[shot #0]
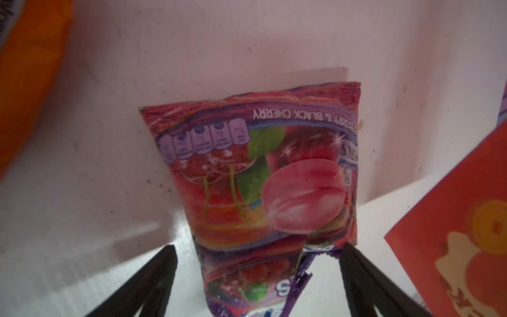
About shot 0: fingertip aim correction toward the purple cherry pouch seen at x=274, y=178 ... 1.0 centimetres to the right and 4.2 centimetres up
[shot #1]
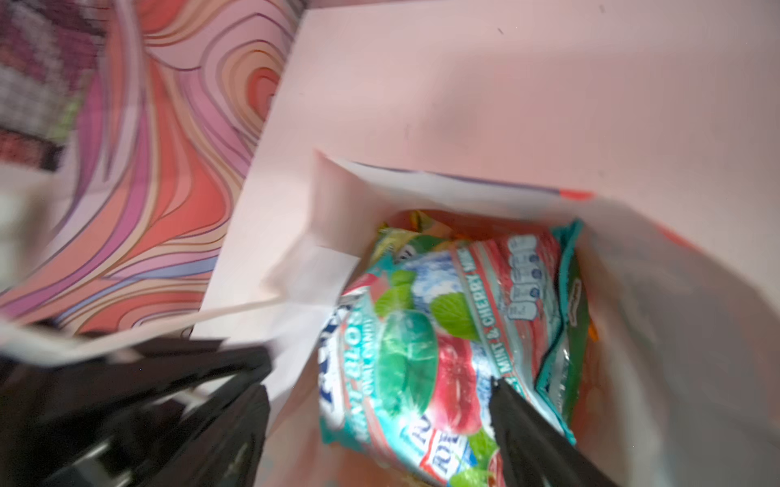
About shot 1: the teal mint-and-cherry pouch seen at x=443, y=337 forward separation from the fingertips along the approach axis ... 3.4 centimetres
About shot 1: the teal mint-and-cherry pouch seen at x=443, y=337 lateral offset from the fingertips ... 3.4 centimetres to the right
